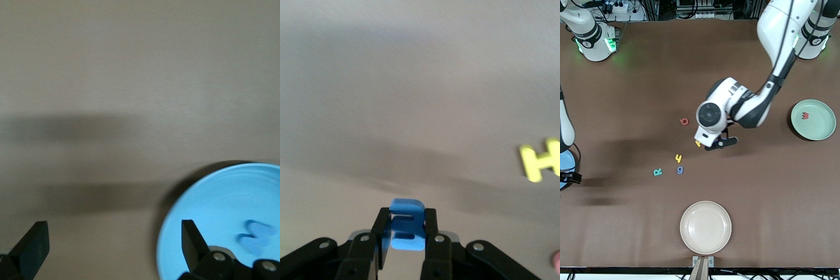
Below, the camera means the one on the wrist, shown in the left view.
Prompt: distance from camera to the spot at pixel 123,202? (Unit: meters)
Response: 0.258 m

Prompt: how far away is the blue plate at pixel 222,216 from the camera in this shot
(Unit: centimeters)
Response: 26.1 cm

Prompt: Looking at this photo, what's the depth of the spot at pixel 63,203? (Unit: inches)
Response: 10.0 in

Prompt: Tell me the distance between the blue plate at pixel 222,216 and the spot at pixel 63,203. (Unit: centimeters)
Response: 18.2 cm

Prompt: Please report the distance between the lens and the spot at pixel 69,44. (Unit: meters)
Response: 0.239 m

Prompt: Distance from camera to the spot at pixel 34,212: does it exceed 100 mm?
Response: yes

